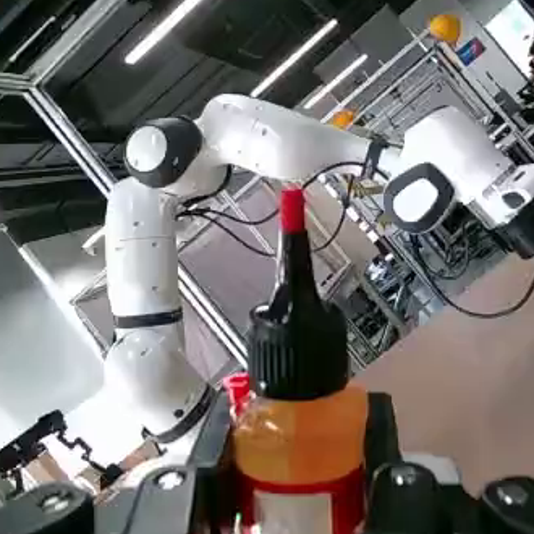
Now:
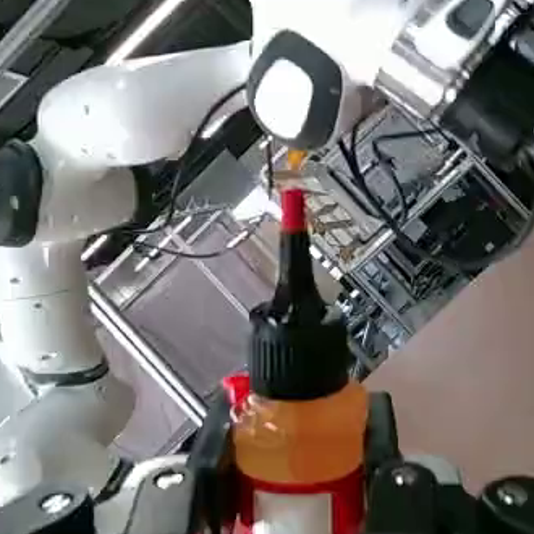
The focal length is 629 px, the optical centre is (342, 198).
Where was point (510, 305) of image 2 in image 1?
out of view
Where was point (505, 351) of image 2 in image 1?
[530, 326]
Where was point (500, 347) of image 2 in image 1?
[526, 322]
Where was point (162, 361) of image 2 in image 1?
[218, 310]
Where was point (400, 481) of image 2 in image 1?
on the gripper
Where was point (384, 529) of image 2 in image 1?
on the gripper
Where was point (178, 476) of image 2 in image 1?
on the gripper
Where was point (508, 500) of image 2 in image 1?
on the gripper
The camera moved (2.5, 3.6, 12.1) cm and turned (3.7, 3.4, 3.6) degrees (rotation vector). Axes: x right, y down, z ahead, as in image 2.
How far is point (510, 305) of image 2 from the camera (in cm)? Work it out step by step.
Same point in image 1: out of view, so can't triangulate
Depth ≈ 103.9 cm
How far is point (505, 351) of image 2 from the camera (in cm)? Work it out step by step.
Same point in image 1: (530, 326)
Lens distortion: small
Without the rotation = (530, 326) rotated by (-3.7, -3.4, -3.6) degrees = (501, 355)
Shift in x = 501 − 505 = -4 px, too small to triangulate
Depth ≈ 88.7 cm
